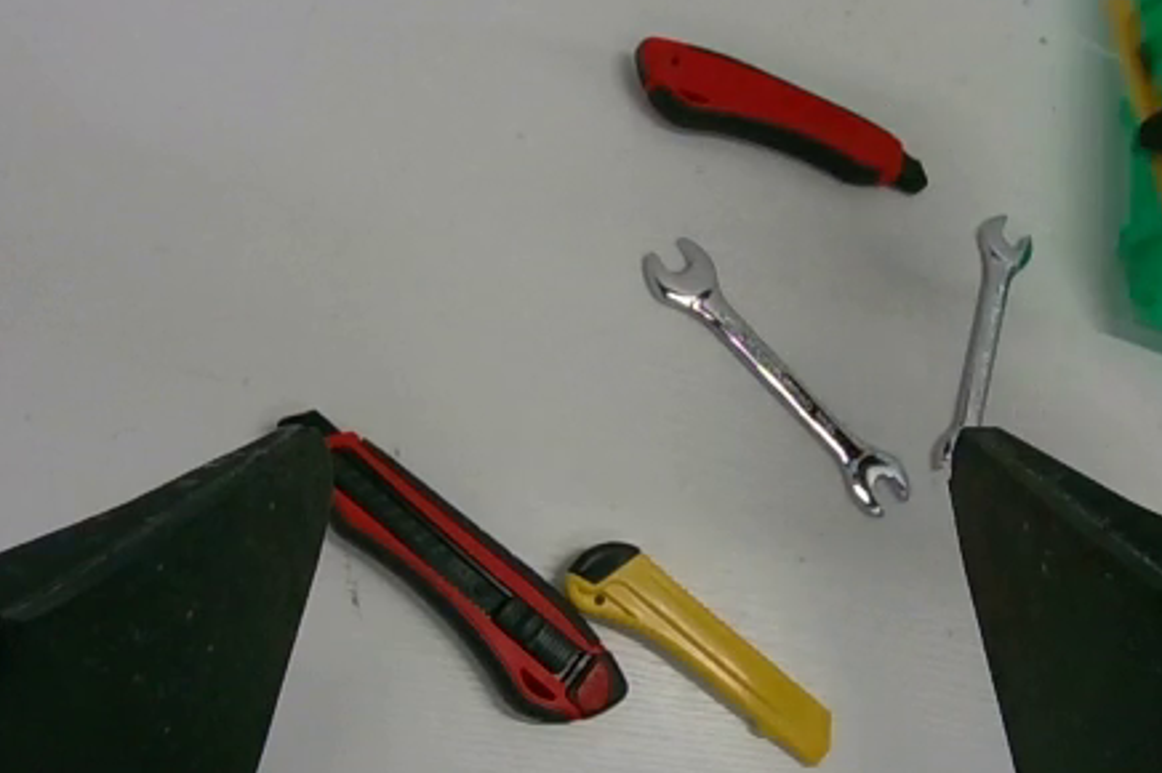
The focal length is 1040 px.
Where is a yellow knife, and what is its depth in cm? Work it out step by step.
Pixel: (614, 585)
Endpoints: (576, 557), (831, 731)
Size in the image = sqrt((831 - 576)^2 + (731 - 557)^2) = 309 px
True size: about 12.5 cm
Distance = focal length * true size / size in the image = 1040 * 12.5 / 309 = 42.1 cm
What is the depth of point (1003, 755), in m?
0.440
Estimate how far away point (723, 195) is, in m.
0.485
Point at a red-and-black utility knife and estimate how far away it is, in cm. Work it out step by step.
Pixel: (704, 91)
Endpoints: (772, 147), (791, 86)
Size in the image = sqrt((791 - 772)^2 + (147 - 86)^2) = 64 px
True size: about 3.0 cm
Distance = focal length * true size / size in the image = 1040 * 3.0 / 64 = 48.8 cm
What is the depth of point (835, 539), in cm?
44.6
